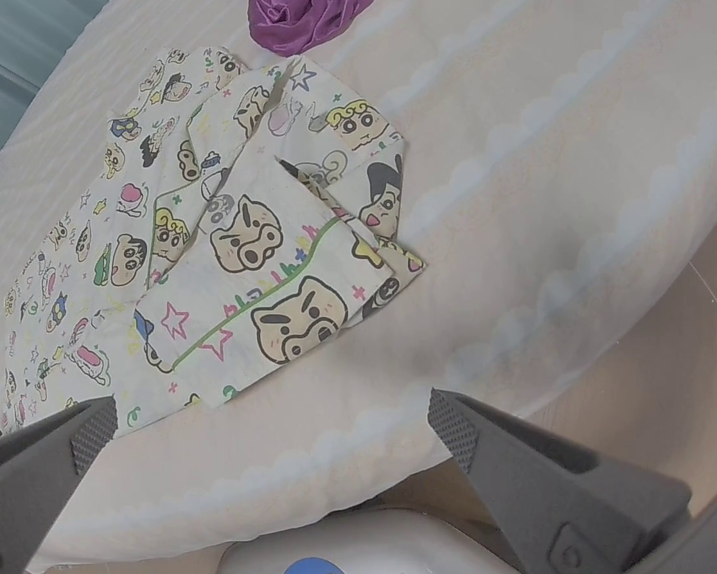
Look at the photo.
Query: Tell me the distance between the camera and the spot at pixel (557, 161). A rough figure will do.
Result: The camera is 17 cm from the spot at pixel (557, 161).
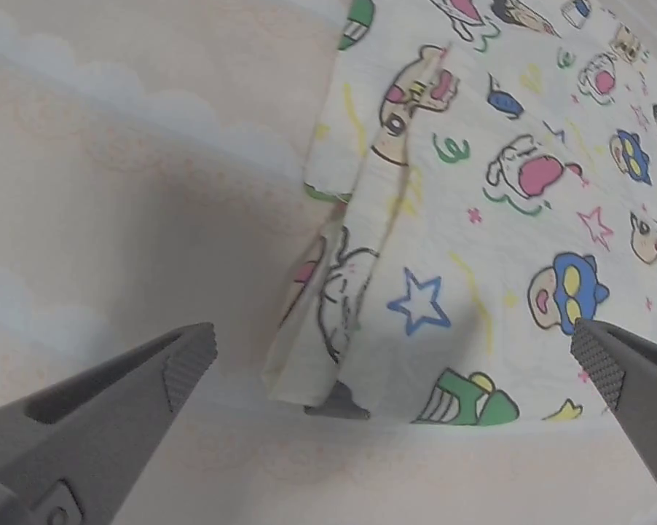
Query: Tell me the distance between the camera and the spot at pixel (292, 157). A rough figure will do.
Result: The camera is 13 cm from the spot at pixel (292, 157).
